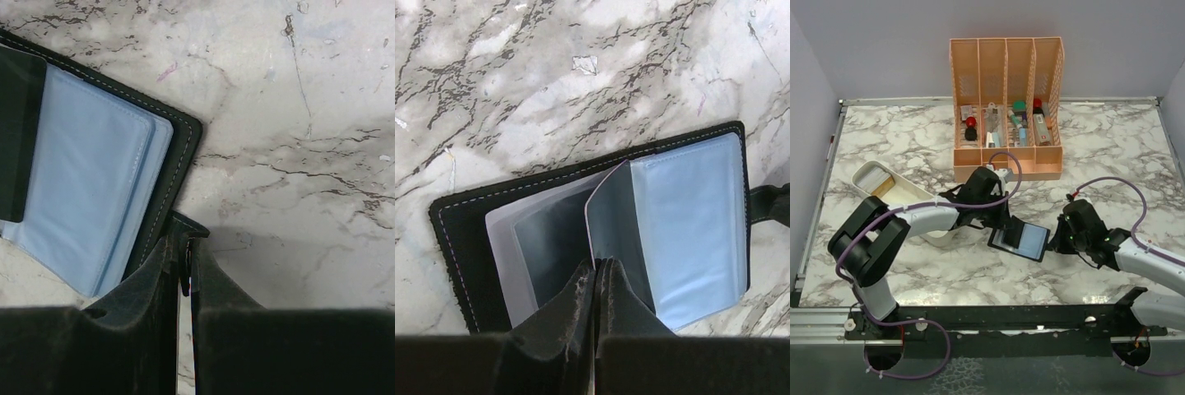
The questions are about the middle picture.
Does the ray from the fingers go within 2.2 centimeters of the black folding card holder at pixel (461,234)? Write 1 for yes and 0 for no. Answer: 0
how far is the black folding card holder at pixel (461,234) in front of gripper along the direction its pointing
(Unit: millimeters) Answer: 7 millimeters
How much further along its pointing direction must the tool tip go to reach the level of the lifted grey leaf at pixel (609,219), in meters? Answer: 0.030 meters
